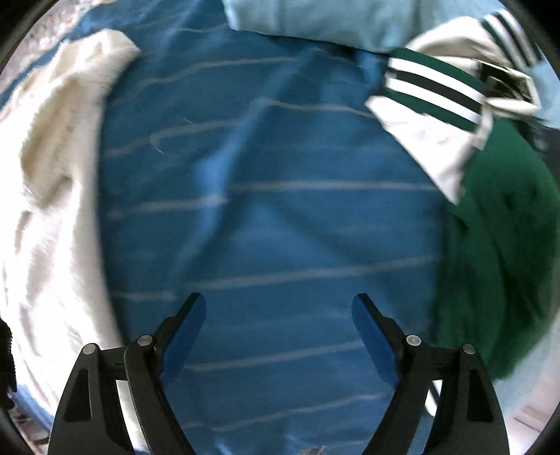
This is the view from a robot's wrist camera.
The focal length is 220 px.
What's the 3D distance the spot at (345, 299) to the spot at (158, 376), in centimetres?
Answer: 15.0cm
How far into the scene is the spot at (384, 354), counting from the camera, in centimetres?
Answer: 7.0cm
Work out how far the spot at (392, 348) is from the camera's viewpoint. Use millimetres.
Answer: 67mm
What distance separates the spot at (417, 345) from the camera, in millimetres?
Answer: 66mm
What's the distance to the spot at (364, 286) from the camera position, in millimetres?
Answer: 170mm
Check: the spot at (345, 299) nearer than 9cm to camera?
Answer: nope
